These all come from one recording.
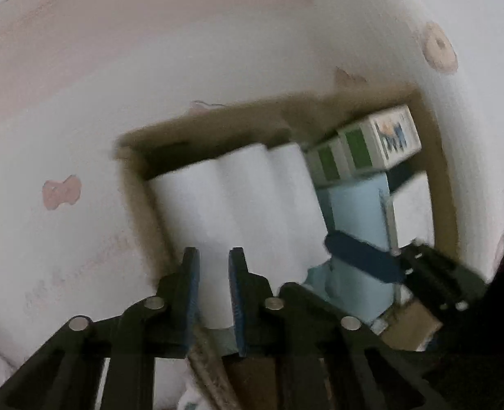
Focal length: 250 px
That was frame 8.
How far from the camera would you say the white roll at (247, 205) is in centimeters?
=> About 15.3 cm
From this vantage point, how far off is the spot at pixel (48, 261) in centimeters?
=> About 21.4 cm
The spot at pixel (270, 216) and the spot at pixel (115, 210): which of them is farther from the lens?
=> The spot at pixel (115, 210)
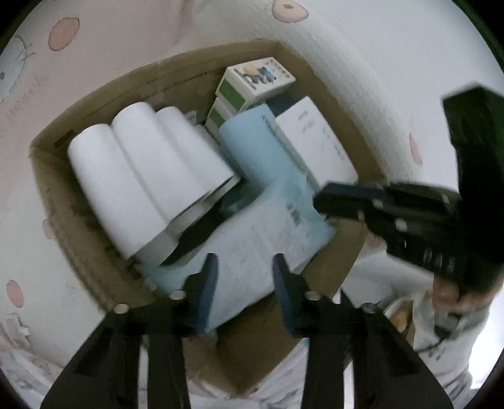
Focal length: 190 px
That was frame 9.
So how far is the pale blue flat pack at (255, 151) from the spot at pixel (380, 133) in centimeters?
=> About 18.8 cm
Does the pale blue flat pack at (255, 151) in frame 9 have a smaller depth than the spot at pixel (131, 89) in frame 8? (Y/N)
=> Y
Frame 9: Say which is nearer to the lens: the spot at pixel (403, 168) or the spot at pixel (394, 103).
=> The spot at pixel (394, 103)
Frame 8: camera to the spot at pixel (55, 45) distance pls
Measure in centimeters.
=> About 20.0 cm
